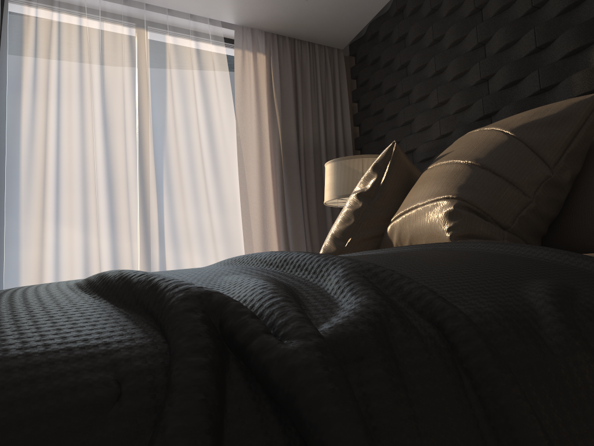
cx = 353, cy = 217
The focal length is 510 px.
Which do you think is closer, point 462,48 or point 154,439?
point 154,439

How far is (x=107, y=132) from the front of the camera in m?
3.25

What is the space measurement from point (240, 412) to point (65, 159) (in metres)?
3.33

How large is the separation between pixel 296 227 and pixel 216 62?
1.36 metres

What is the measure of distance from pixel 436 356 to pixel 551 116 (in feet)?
3.49

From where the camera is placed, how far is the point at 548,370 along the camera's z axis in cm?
33

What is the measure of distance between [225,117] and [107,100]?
80 cm

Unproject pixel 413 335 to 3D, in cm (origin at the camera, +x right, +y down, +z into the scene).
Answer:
(4, 7, 32)

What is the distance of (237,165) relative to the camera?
3747 millimetres

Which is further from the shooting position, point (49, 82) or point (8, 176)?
point (49, 82)

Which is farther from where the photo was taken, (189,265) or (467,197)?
(189,265)

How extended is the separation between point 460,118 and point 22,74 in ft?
8.56

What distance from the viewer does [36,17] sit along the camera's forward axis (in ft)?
10.2

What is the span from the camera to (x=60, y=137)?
10.2ft

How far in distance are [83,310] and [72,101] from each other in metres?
3.34

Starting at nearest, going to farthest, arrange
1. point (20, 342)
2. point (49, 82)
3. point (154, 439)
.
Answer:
point (154, 439), point (20, 342), point (49, 82)

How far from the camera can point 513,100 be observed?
2.54 m

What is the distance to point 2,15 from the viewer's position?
3.19 meters

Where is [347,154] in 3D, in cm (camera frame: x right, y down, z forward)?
(-5, -53, 422)

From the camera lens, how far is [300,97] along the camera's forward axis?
4.04m

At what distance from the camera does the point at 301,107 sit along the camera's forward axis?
4.03 m

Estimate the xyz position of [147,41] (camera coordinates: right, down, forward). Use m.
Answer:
(-1.42, -1.21, 3.51)

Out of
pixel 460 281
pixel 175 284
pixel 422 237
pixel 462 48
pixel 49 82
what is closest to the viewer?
pixel 175 284
